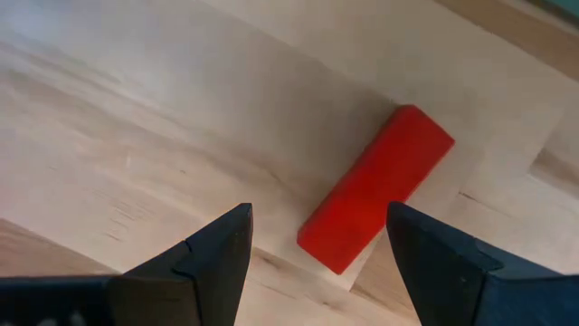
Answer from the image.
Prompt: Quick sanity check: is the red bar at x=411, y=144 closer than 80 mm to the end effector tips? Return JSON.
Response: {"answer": true}

